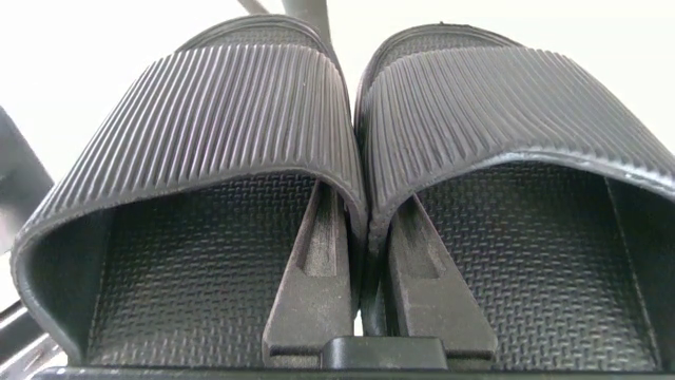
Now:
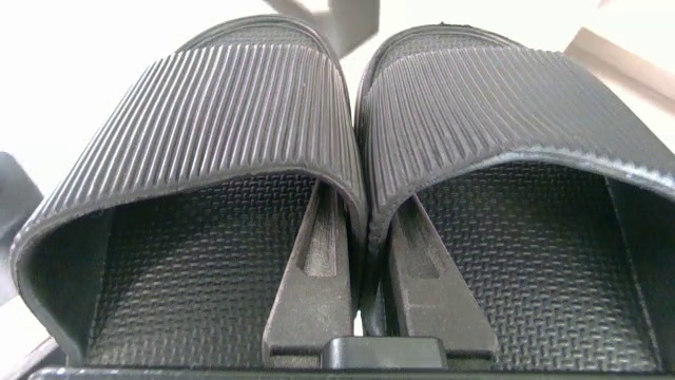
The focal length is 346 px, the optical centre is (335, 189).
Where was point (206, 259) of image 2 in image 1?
moved
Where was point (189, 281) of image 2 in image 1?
moved
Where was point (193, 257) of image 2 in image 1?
moved
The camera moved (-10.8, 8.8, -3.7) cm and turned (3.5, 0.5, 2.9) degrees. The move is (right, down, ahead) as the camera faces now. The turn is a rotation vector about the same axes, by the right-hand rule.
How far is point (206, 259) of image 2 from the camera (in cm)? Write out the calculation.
Same point in image 1: it moved, so can't triangulate
Estimated depth ~ 10.9 cm
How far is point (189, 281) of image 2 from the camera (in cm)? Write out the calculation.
Same point in image 1: it moved, so can't triangulate
Estimated depth ~ 10.6 cm
